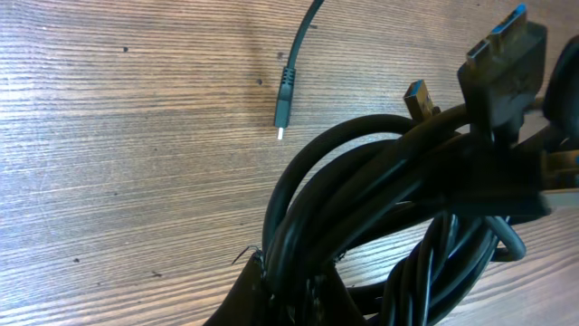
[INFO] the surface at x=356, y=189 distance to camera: 7 cm.
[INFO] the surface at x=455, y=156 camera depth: 7 cm.
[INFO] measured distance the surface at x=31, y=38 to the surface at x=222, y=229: 17 cm.
